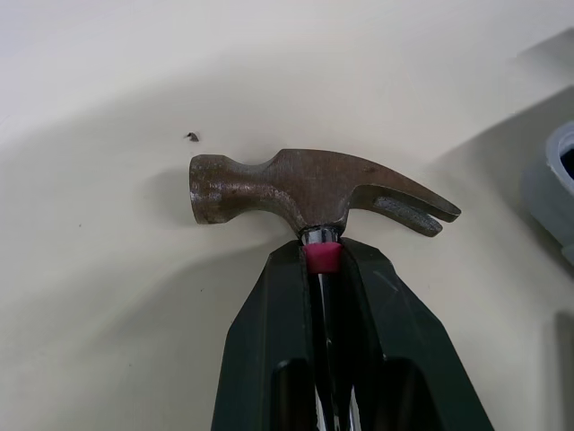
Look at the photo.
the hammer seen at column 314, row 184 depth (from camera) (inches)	3.8
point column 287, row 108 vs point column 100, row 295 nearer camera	point column 100, row 295
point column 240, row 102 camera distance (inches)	5.2
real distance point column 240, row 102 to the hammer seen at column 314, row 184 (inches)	2.1
